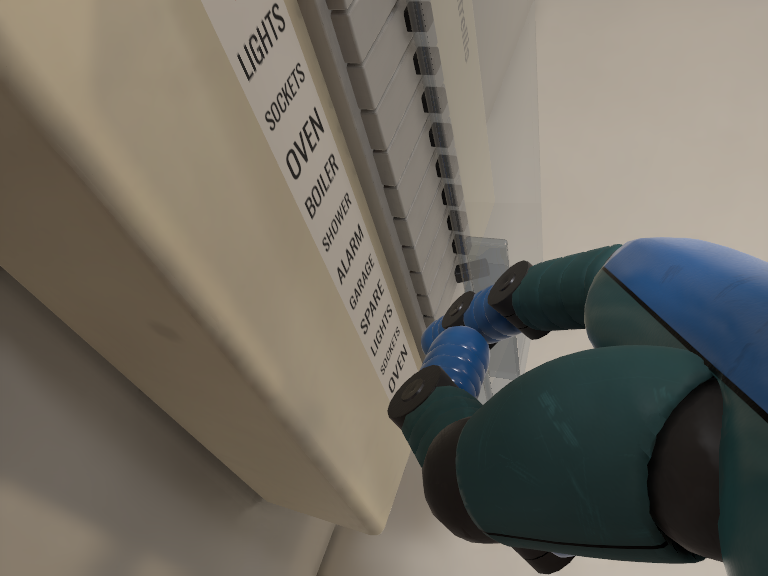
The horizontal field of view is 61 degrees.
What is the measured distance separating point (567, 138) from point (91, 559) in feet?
1.817

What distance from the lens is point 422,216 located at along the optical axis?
10.77 inches

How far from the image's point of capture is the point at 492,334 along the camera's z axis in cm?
18.4

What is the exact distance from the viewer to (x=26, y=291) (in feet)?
0.660

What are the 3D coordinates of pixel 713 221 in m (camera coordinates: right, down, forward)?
(0.280, -0.056, 0.548)

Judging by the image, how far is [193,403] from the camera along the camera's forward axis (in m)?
0.238

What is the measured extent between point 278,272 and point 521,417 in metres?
0.116

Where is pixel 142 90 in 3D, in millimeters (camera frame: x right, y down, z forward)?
(-50, -41, 134)

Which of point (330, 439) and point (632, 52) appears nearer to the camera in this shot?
point (330, 439)

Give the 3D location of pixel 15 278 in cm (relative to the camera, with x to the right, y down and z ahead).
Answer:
(-10.9, -0.3, 19.1)

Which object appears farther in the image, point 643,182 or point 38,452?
point 643,182

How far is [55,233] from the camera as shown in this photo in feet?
0.504

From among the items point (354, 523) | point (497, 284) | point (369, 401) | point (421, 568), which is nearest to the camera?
point (497, 284)

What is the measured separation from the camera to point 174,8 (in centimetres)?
13.9

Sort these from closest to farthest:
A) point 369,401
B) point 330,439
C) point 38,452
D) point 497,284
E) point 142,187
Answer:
point 142,187, point 497,284, point 38,452, point 330,439, point 369,401

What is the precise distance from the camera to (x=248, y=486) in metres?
0.345

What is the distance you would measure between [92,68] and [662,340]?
111 mm

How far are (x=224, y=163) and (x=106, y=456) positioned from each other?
14.1 cm

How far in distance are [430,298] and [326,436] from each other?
0.087 m

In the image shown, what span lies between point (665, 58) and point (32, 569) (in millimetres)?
705

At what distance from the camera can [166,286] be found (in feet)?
0.517

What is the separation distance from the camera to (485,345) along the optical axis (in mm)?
166
